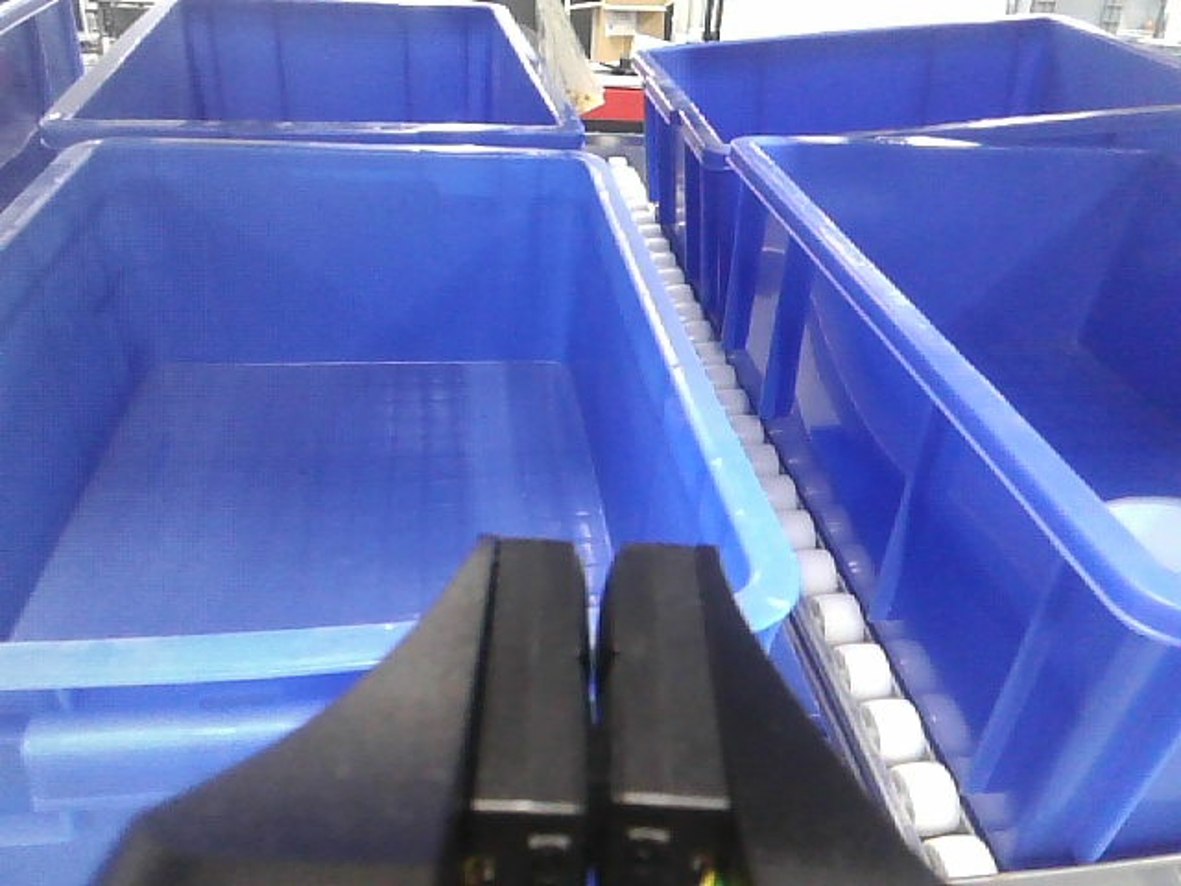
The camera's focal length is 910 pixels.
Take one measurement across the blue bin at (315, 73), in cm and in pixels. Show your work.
Real size ≈ 33.0 cm
Edge pixels: (87, 74), (539, 73)
Size in the image = √((539 - 87)² + (74 - 73)²) = 452 px
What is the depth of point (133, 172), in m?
0.548
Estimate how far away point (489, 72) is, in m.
0.971
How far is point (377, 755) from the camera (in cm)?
7.5
